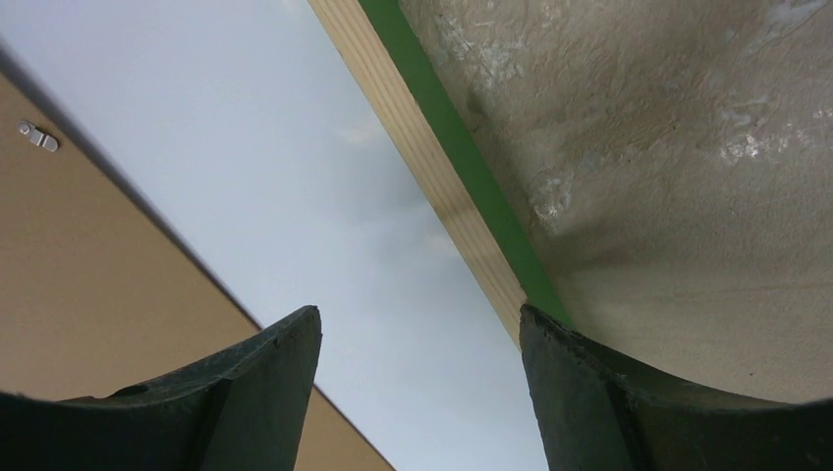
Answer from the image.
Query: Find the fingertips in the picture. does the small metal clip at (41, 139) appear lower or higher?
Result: Higher.
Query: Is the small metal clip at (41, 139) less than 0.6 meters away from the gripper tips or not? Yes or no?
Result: Yes.
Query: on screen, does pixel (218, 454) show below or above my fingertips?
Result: Below.
